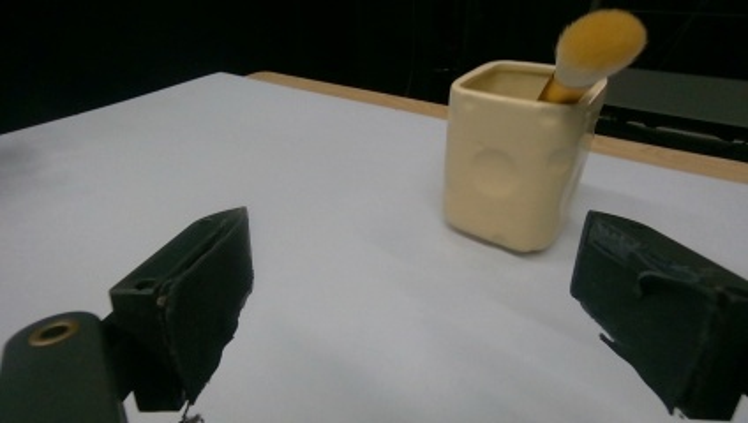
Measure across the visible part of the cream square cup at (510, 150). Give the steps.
Physical size: about 13.2 cm
Edge pixels: (485, 240), (536, 64)
Size in pixels = sqrt((536 - 485)^2 + (240 - 64)^2) = 183 px
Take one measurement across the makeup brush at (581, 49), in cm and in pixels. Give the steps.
Physical size: about 3.0 cm
Edge pixels: (566, 27), (601, 78)
Size in pixels = sqrt((601 - 566)^2 + (78 - 27)^2) = 62 px
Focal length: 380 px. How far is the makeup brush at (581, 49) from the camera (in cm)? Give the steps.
Distance = focal length * physical size / size in pixels = 380 * 3.0 / 62 = 18.4 cm
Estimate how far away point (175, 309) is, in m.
0.063
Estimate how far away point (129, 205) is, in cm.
35.4
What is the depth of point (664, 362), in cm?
6.7
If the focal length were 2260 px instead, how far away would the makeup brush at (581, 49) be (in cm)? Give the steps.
Distance = focal length * physical size / size in pixels = 2260 * 3.0 / 62 = 109.4 cm
